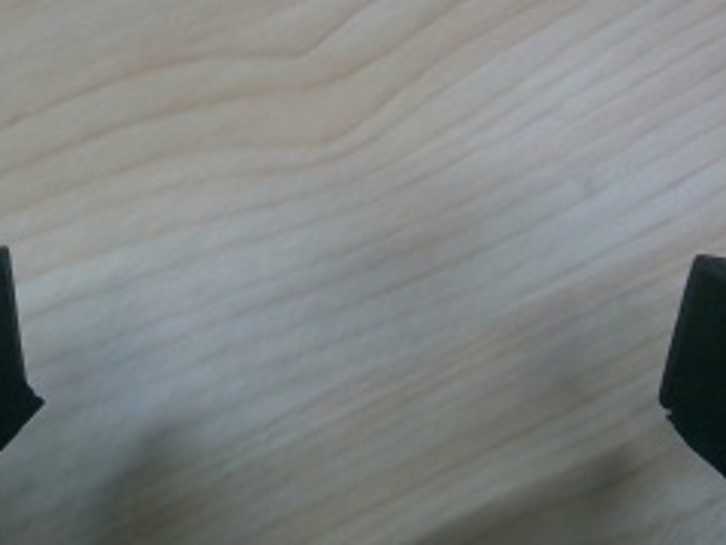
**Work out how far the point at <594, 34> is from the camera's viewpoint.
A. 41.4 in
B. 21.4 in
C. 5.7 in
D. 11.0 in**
C

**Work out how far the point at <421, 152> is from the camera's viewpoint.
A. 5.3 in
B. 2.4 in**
A

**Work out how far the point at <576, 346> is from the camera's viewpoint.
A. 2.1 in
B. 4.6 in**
B

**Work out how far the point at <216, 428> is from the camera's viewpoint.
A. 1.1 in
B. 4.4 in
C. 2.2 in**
B

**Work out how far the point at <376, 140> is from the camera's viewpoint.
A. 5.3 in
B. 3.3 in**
A

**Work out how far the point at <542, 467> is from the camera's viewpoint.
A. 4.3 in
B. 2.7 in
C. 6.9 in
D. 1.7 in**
A

